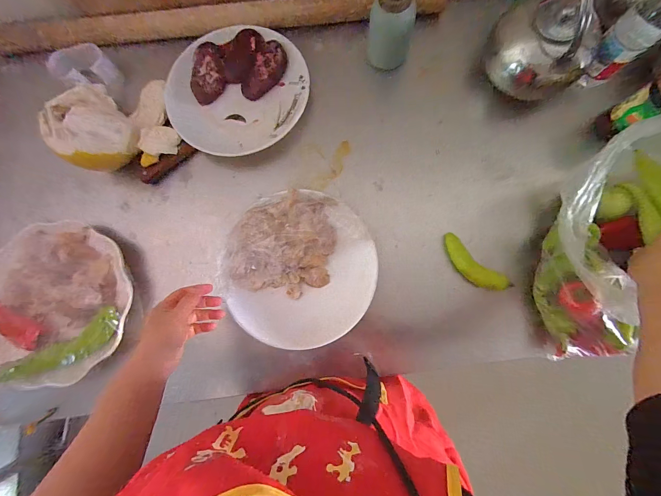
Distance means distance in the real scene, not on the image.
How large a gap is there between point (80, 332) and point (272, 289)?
32.8 centimetres

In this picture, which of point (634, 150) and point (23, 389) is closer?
point (634, 150)

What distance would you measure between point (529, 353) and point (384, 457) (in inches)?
15.27

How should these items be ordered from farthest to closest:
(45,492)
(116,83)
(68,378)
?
(116,83), (68,378), (45,492)

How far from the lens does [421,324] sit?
516mm

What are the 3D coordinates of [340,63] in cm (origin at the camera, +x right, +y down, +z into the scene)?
(1.9, -35.0, 55.3)

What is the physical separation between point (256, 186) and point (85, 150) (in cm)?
27.4

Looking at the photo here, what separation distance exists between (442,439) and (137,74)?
0.835 meters

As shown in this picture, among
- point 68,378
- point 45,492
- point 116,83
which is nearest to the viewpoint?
point 45,492

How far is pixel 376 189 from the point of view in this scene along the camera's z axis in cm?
52.9

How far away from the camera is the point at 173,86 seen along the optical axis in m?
0.532

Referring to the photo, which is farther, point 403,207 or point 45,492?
point 403,207

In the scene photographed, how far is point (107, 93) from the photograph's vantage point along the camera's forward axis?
1.800 ft

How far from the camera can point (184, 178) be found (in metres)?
0.550

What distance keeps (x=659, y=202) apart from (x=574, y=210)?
15.9 centimetres

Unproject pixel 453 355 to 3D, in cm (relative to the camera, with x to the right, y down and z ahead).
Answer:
(21.3, 18.5, 50.1)

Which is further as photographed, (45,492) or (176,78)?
(176,78)

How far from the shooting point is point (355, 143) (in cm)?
53.8

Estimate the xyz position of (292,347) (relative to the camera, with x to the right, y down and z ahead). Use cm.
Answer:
(-6.3, 16.5, 48.2)

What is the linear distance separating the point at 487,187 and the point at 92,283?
2.313ft

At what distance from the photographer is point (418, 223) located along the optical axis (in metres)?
0.517

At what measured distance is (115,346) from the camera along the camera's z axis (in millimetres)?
487

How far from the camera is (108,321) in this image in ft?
1.560
